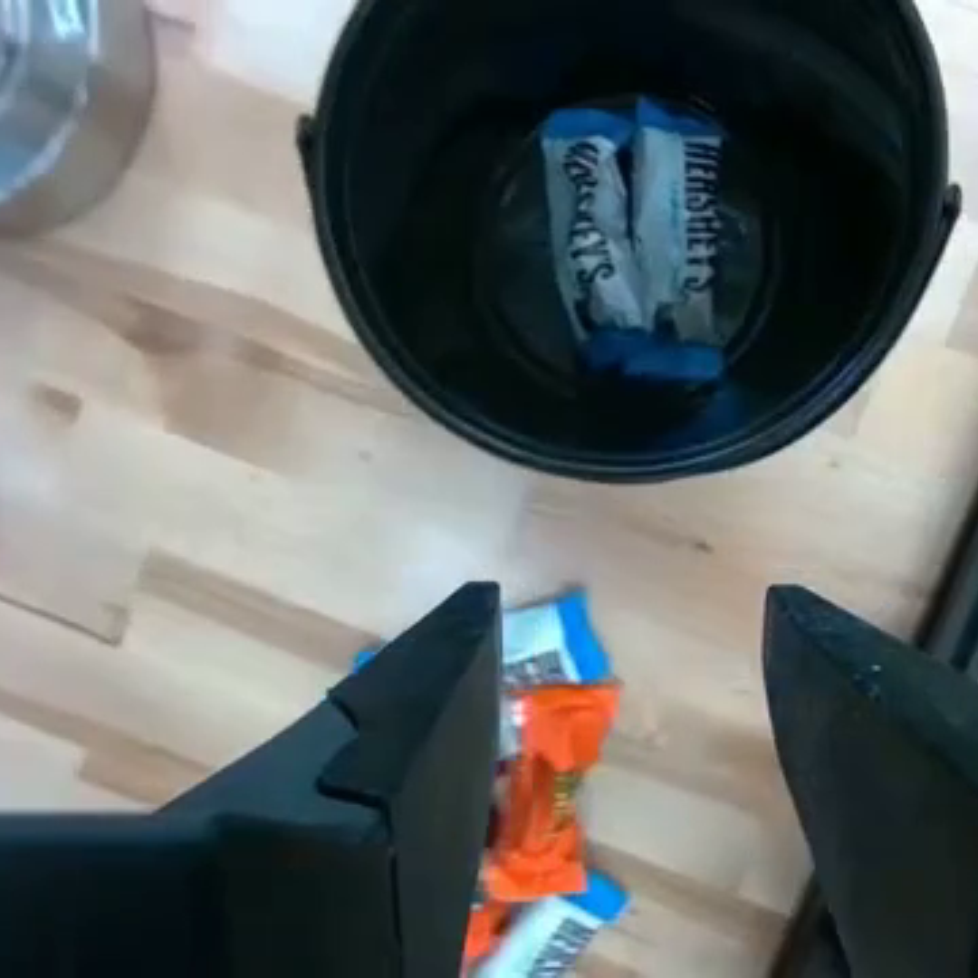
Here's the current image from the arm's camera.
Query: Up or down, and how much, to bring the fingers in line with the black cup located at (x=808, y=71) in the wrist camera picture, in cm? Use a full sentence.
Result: In the end effector frame, the vertical misalignment between the approach axis and the black cup is 7.9 centimetres up.
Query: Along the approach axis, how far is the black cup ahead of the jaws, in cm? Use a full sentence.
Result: For the fingertips to be even with the black cup, the arm must advance 19.5 centimetres.
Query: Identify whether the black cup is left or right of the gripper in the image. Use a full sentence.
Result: Relative to my fingers, the black cup is on my right.
